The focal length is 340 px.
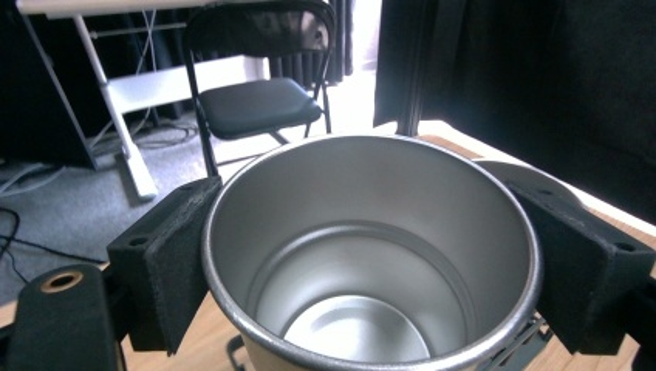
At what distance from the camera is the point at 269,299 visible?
0.369ft

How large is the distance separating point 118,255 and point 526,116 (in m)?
1.54

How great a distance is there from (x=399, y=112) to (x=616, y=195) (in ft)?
2.82

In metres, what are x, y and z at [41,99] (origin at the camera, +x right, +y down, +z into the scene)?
(-1.060, -0.319, 1.229)

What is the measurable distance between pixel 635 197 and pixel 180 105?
212.6 centimetres

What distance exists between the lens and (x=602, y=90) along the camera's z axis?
1085mm

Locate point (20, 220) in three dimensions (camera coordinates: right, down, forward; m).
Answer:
(-1.226, 0.137, 1.330)

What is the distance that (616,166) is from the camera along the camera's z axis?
3.661 feet

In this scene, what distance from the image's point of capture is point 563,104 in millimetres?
1198

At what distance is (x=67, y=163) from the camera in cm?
139.7

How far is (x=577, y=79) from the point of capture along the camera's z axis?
1.13 meters

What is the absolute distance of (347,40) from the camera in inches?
97.71

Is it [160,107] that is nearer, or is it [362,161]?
[362,161]

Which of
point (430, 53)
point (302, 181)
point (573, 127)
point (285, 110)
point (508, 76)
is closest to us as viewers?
point (302, 181)

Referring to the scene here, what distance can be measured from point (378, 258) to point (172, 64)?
2.01 metres

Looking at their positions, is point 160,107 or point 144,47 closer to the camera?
point 144,47

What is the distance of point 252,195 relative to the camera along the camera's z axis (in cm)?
9.8

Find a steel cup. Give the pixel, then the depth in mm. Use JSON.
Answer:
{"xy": [372, 255], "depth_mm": 129}
